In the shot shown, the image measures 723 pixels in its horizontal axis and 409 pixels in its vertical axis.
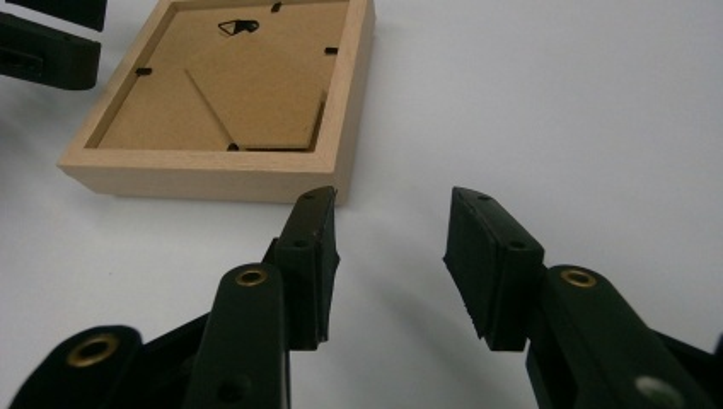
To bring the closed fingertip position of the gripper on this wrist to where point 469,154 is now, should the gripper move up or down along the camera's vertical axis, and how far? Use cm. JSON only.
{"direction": "up", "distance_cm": 2.9}

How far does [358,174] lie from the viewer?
0.548 feet

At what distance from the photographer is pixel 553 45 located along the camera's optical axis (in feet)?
0.634

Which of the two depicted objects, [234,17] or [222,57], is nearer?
[222,57]

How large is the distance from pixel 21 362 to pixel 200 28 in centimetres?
17.0

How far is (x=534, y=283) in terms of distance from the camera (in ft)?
0.239

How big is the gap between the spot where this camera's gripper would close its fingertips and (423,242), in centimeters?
4.0

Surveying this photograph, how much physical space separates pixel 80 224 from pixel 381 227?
0.466 ft

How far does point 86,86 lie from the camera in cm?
16.5

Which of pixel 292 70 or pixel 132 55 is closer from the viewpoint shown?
pixel 292 70

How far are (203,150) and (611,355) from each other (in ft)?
0.483

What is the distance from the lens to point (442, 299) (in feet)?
0.449

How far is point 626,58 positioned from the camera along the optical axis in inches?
7.23

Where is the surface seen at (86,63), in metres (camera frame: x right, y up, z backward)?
(-0.118, 0.060, -0.158)

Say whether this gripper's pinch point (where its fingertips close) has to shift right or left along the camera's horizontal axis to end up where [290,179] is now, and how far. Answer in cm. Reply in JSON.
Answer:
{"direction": "left", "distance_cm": 3.5}

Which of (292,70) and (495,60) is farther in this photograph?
(495,60)

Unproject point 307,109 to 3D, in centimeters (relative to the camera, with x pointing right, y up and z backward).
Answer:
(-2.1, 3.7, -14.5)

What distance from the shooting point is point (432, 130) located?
174 millimetres

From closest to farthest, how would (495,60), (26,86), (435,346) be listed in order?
(435,346)
(495,60)
(26,86)

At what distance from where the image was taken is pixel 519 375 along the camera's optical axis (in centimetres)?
12.2

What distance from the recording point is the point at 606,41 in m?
0.191

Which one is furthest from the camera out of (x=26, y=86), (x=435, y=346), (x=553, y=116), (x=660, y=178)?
(x=26, y=86)

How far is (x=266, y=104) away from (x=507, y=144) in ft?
0.348

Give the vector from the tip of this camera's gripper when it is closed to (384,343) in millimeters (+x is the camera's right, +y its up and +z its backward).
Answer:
(0, -43, -19)

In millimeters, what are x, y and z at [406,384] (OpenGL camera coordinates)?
(15, -61, -124)

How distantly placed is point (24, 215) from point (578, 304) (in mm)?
233

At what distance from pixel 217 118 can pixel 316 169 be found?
2.27 inches
